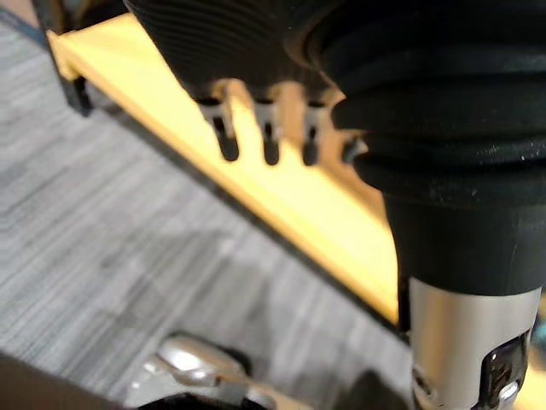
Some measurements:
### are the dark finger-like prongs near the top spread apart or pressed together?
they're spread apart, with gaps between them.

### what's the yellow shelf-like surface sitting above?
the grey floor

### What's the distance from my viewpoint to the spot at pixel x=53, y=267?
44.2 centimeters

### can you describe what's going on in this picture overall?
a black and silver robot part with a ribbed sleeve fills the right side of the view, with some dark prongs near the top. behind it is a yellow surface with a dark edge, over a grey streaky floor. there's also a blurry silver and black object at the bottom.

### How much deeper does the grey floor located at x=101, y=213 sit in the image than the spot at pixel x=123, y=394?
7.6 centimeters

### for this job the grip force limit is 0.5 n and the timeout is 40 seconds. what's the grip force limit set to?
0.5 n

